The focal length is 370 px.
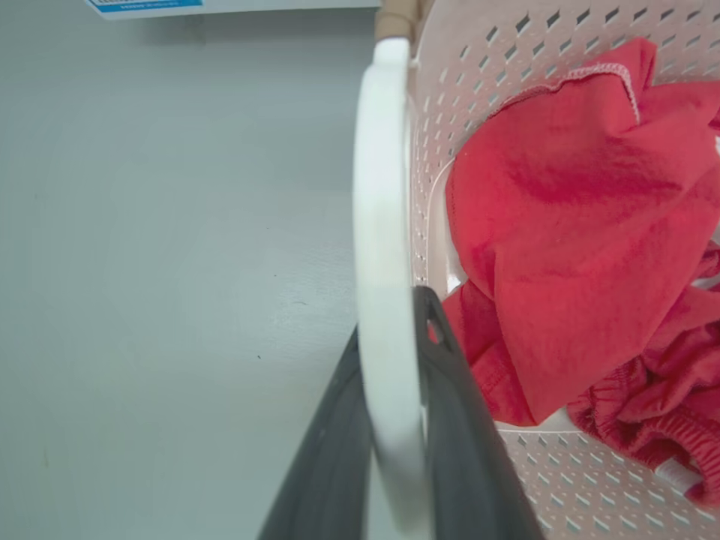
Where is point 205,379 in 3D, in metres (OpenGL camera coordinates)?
(-0.094, -0.067, -0.231)

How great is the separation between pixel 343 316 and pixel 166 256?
4.53 inches

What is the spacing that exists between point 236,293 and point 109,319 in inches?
3.14

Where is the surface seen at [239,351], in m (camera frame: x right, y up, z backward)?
(-0.073, -0.050, -0.232)

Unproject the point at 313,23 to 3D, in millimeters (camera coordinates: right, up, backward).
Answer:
(-30, 158, -241)

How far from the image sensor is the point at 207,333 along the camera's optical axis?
0.233m

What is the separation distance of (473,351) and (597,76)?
0.122 m

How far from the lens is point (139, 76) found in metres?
0.245

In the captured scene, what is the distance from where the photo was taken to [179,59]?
0.245 m

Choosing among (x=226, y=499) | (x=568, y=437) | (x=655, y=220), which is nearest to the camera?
(x=655, y=220)

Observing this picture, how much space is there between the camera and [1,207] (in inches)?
9.59

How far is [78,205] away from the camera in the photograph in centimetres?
24.2

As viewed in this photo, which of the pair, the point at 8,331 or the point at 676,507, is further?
the point at 8,331

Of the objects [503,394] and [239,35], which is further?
[239,35]

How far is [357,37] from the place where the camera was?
24.0cm

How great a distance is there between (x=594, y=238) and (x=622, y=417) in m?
0.082

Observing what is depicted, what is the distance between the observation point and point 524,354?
144 millimetres

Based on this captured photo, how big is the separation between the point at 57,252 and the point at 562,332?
0.947 feet

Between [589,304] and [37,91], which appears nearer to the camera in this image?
[589,304]

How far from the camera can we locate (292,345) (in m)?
0.231

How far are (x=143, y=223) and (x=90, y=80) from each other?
9.9 cm

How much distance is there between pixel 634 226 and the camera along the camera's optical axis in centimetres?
12.6

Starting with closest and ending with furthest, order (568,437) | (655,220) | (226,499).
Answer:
(655,220) < (568,437) < (226,499)
